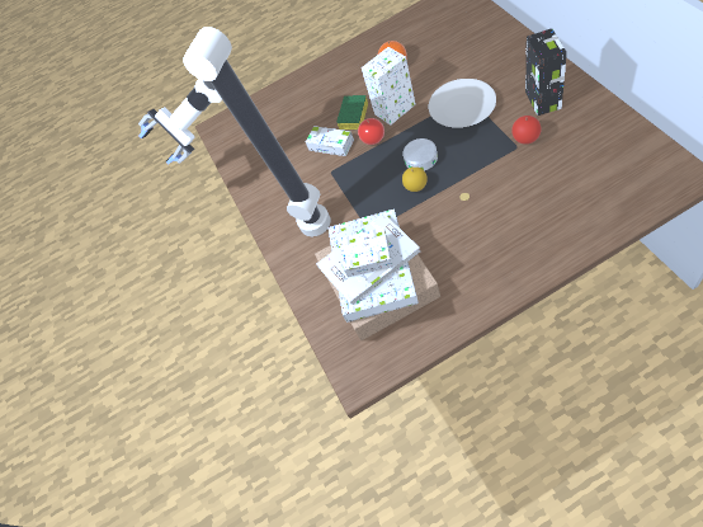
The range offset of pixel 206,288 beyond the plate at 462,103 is 0.68 metres.
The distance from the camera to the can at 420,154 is 1.40 metres.
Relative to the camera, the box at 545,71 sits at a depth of 1.30 metres.
